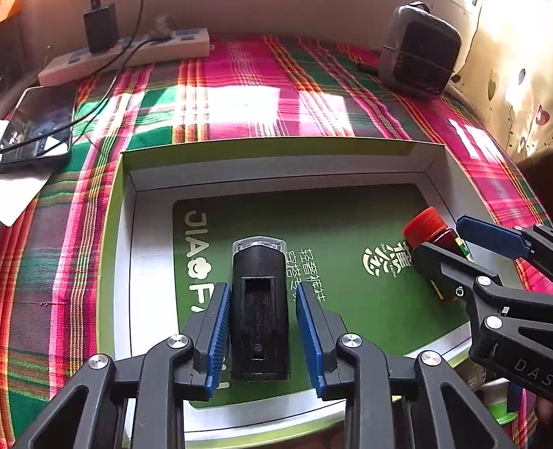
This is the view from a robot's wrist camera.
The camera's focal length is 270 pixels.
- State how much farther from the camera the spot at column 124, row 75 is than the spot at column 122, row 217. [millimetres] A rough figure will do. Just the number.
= 127
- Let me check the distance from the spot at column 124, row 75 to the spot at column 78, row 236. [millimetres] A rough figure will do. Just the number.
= 234
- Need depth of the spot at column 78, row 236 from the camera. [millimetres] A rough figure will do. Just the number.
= 134
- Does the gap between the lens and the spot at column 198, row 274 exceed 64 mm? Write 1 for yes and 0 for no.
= 1
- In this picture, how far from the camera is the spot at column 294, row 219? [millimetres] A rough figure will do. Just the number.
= 163
